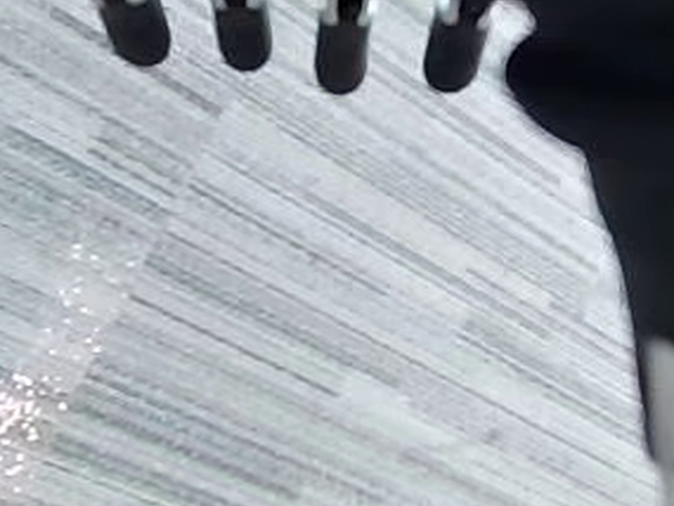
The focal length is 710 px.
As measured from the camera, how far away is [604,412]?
0.757m

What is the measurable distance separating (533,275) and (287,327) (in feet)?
0.867

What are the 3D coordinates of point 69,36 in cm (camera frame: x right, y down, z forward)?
(-21.3, -17.3, 55.6)

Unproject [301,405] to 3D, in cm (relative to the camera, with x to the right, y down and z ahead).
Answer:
(-3.1, 13.1, 63.0)

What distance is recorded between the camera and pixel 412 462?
669mm

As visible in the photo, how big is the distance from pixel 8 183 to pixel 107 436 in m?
0.211

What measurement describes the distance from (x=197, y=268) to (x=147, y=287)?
43mm

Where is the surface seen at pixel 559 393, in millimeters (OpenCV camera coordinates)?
(224, 141, 735)

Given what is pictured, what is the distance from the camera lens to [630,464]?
77.0 cm

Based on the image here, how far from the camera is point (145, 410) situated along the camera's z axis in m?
0.579

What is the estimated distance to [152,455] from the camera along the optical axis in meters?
0.581

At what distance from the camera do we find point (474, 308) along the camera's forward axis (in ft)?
2.293

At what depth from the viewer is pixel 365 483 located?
2.136 ft

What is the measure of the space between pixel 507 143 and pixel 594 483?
14.09 inches

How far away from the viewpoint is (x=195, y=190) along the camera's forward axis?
1.974 ft

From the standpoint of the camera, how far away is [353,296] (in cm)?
65.2

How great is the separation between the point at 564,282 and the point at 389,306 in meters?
0.202

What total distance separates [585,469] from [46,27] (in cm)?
65.3
